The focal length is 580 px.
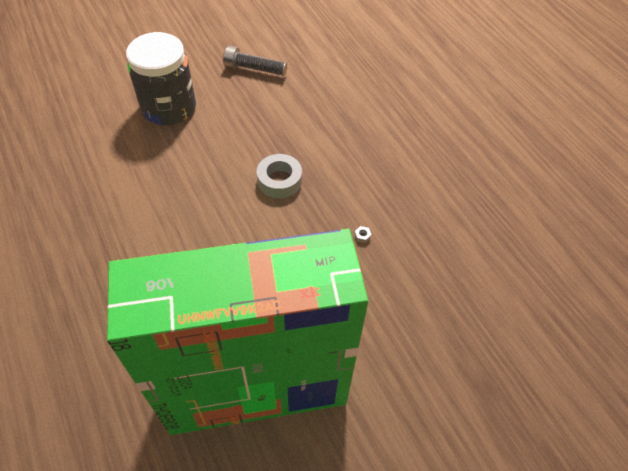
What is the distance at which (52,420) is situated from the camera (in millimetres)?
553

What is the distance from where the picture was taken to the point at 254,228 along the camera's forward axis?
0.682 meters

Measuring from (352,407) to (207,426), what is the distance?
13.9 cm

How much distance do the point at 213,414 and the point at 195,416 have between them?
1.6 centimetres

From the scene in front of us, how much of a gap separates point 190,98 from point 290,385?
430 millimetres

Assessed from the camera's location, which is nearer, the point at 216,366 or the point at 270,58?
the point at 216,366

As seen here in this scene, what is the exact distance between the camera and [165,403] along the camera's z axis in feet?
1.562

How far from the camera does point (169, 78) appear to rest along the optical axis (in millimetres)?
708

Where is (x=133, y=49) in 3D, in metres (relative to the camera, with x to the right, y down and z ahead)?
(-0.221, -0.227, 0.708)

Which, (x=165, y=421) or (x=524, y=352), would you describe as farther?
(x=524, y=352)

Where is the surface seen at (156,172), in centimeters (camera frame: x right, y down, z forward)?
(-19.8, -7.9, 72.7)

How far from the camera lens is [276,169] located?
729 millimetres

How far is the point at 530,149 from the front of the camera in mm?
763

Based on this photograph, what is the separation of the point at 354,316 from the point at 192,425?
227mm

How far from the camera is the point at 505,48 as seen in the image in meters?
0.878

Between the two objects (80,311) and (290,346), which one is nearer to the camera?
(290,346)

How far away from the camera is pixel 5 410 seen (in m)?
0.557
